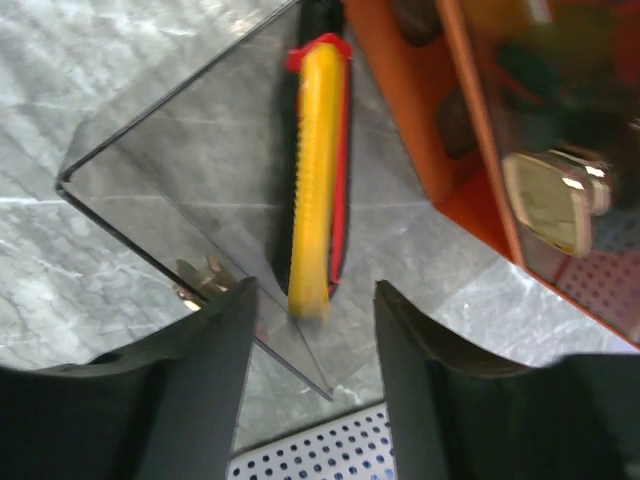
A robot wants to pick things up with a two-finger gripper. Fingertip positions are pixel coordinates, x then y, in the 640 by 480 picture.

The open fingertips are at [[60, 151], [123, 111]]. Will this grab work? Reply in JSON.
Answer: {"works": false, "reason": "off_balance"}

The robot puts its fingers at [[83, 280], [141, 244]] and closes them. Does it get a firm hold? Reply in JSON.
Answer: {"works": false, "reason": "finger_hits_object"}

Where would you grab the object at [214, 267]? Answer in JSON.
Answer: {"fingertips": [[123, 253], [179, 217]]}

